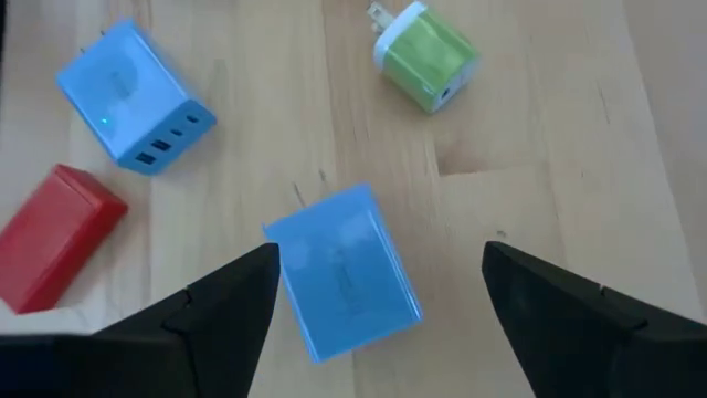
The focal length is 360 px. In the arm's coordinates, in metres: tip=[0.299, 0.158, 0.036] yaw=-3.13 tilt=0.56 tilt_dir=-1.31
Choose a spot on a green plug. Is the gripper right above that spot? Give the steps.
Green plug: at (425, 55)
Spot straight below the gripper: (390, 260)
Error right in the image ≈ 0.015 m
Error up in the image ≈ 0.080 m
Image right, in the arm's axes = (cos(yaw), sin(yaw)) = (cos(-3.13), sin(-3.13)) = (-1.000, -0.012)
Image up, in the arm's axes = (-sin(yaw), cos(yaw)) = (0.012, -1.000)
Move = error right × image right + error up × image up = 0.015 × (-1.000, -0.012) + 0.080 × (0.012, -1.000) = (-0.014, -0.080) m
Target = tip + move = (0.299, 0.158) + (-0.014, -0.080) = (0.285, 0.078) m
Distance to move = √((-0.014)² + (-0.080)²) = 0.081 m
Lined up (within 0.02 m)? 0.081 ≥ 0.02, so no
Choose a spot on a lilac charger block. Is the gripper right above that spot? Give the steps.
Lilac charger block: at (344, 272)
Spot straight below the gripper: (390, 260)
Error right in the image ≈ -0.017 m
Error up in the image ≈ -0.005 m
Image right, in the arm's axes = (cos(yaw), sin(yaw)) = (cos(-3.13), sin(-3.13)) = (-1.000, -0.012)
Image up, in the arm's axes = (-sin(yaw), cos(yaw)) = (0.012, -1.000)
Move = error right × image right + error up × image up = -0.017 × (-1.000, -0.012) + (-0.005) × (0.012, -1.000) = (0.017, 0.005) m
Target = tip + move = (0.299, 0.158) + (0.017, 0.005) = (0.316, 0.163) m
Distance to move = √(0.017² + 0.005²) = 0.018 m
Lined up (within 0.02 m)? 0.018 < 0.02, so yes
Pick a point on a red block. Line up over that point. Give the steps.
Red block: at (55, 236)
Spot straight below the gripper: (390, 260)
Error right in the image ≈ -0.155 m
Error up in the image ≈ 0.010 m
Image right, in the arm's axes = (cos(yaw), sin(yaw)) = (cos(-3.13), sin(-3.13)) = (-1.000, -0.012)
Image up, in the arm's axes = (-sin(yaw), cos(yaw)) = (0.012, -1.000)
Move = error right × image right + error up × image up = -0.155 × (-1.000, -0.012) + 0.010 × (0.012, -1.000) = (0.155, -0.008) m
Target = tip + move = (0.299, 0.158) + (0.155, -0.008) = (0.454, 0.150) m
Distance to move = √(0.155² + (-0.008)²) = 0.155 m
Lined up already (within 0.02 m)? 0.155 ≥ 0.02, so no
